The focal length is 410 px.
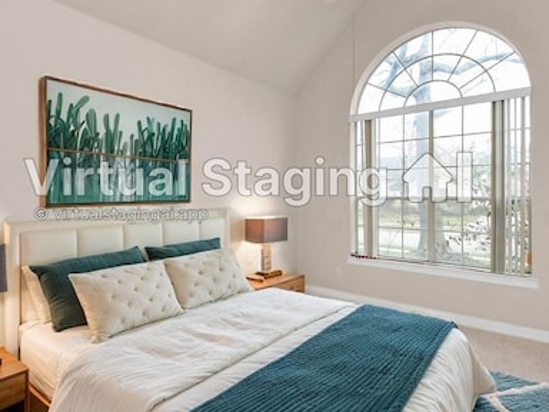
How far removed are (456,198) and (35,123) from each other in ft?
12.4

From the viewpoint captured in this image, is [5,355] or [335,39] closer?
[5,355]

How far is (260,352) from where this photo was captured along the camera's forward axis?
213 centimetres

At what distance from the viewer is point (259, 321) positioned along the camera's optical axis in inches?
101

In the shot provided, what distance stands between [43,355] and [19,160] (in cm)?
117

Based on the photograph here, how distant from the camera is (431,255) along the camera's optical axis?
14.5 feet

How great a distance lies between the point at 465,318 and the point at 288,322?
234 centimetres

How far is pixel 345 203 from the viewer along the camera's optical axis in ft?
15.6

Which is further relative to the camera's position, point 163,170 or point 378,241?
point 378,241

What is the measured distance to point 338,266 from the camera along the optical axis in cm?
484

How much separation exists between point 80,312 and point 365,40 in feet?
12.7

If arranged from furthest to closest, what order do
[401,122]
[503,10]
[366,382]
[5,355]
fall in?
[401,122], [503,10], [5,355], [366,382]

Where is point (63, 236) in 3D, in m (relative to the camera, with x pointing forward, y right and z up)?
(2.63, -1.38, -0.20)

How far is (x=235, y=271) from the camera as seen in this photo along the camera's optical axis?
3205mm

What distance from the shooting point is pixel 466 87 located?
406 centimetres

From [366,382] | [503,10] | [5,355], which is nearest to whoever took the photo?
[366,382]

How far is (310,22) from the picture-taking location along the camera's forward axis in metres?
4.14

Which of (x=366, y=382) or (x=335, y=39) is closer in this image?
(x=366, y=382)

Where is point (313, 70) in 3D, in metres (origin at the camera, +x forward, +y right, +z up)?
(4.84, 0.46, 1.62)

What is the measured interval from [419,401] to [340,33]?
3.95m

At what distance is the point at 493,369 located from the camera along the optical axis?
3169 millimetres

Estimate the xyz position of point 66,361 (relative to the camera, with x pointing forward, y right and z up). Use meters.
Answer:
(2.06, -1.05, -0.78)

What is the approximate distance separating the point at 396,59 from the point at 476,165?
4.55 feet
